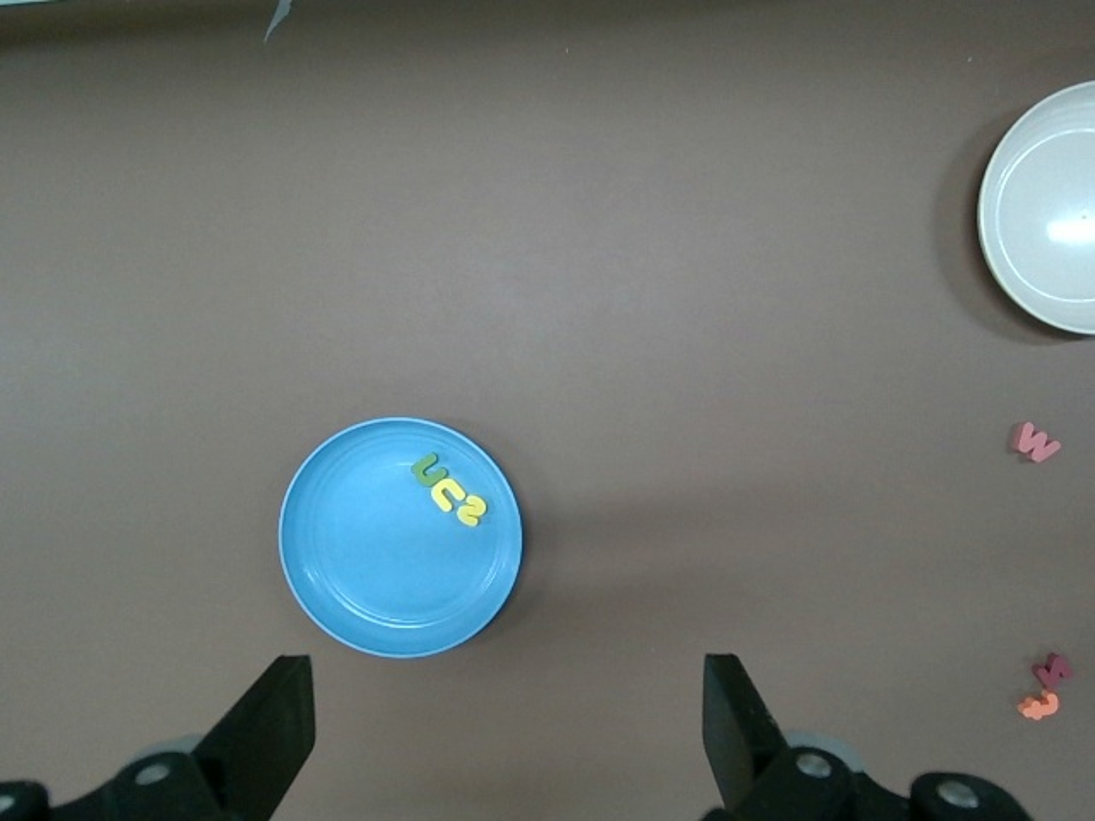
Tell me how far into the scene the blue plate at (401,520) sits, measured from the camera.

It's about 55.4 centimeters away.

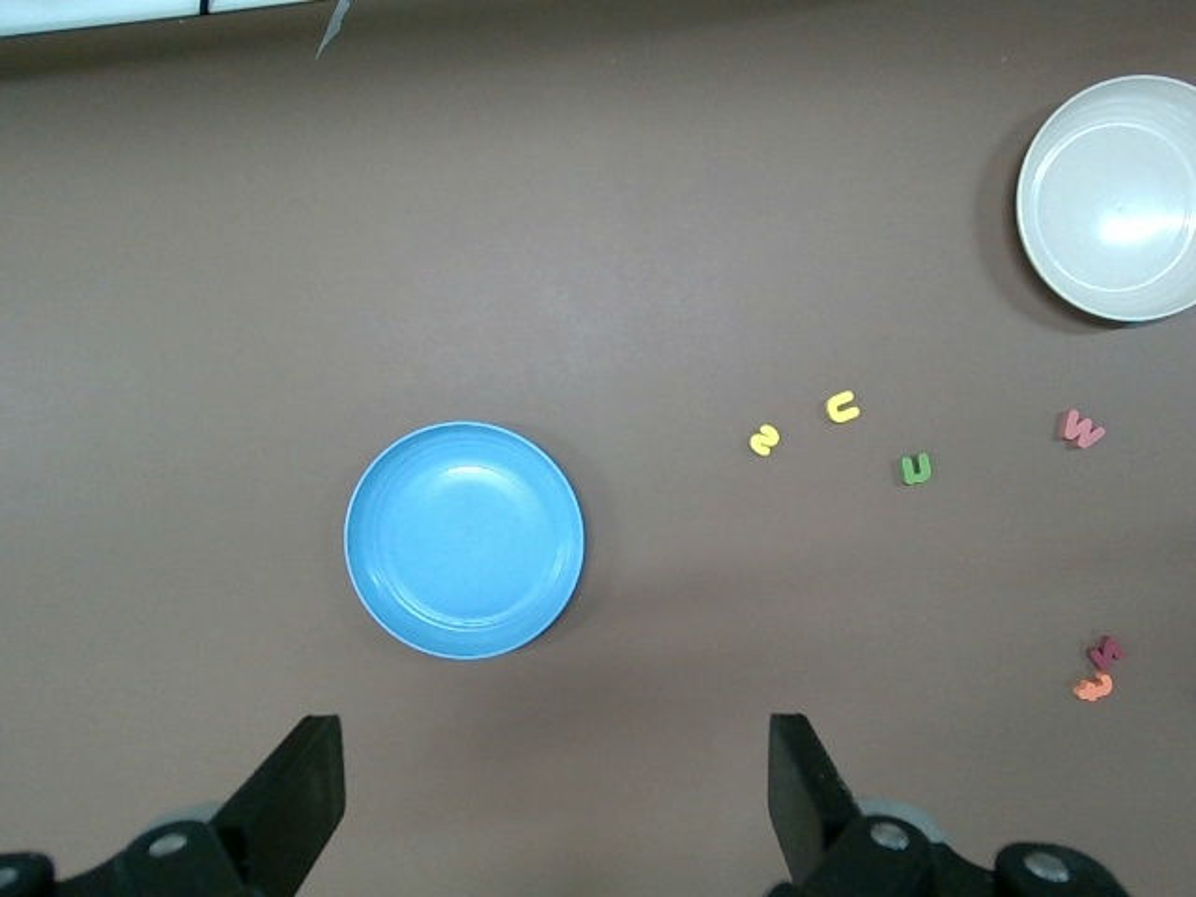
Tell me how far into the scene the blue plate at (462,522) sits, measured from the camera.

It's about 61.5 centimeters away.

